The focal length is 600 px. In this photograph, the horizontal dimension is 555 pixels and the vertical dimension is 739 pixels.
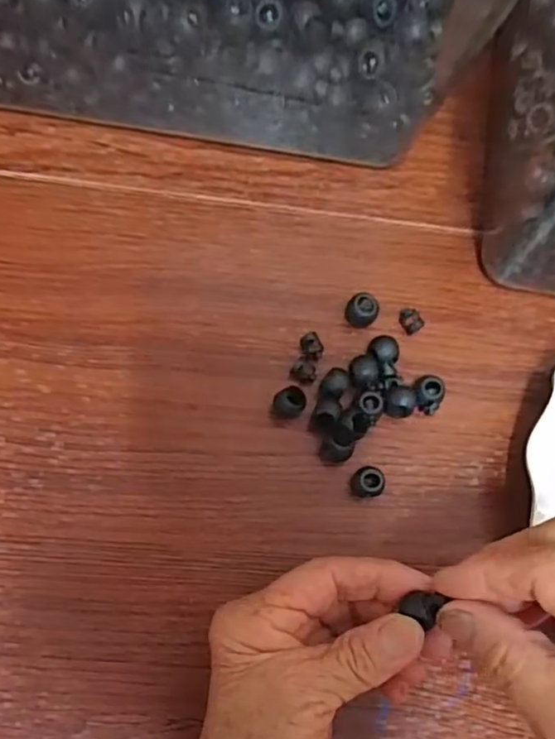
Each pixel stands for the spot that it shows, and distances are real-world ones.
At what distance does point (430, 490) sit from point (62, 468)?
0.18 meters

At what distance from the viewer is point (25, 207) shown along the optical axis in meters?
0.34

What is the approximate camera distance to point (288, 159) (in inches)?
14.16

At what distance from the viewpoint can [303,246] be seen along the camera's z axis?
347mm

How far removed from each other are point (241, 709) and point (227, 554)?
0.298 ft

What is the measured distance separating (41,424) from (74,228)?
0.10 meters

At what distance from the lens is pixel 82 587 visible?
10.53 inches

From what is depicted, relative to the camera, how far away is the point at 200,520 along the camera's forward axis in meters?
0.29

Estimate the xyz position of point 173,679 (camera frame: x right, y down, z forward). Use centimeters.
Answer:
(-4.9, 14.5, 25.3)

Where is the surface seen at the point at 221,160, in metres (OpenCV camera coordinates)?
(-0.029, -0.095, 0.354)

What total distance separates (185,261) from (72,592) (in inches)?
6.87

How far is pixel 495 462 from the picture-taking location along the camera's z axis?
31.6 cm

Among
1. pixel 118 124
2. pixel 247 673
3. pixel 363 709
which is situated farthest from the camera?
pixel 118 124

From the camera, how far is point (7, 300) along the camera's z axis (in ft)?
1.03

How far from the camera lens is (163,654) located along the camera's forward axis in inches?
10.13

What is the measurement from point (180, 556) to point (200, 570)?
0.01m

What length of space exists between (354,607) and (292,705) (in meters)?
0.05

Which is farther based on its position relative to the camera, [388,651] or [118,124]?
[118,124]

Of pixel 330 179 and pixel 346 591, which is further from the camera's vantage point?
pixel 330 179

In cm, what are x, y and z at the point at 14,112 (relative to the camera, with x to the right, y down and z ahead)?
(-13.1, -11.6, 35.0)

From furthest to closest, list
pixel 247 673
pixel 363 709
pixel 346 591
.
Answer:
1. pixel 363 709
2. pixel 346 591
3. pixel 247 673

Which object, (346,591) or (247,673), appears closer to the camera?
(247,673)

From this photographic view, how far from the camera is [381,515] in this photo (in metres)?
0.29
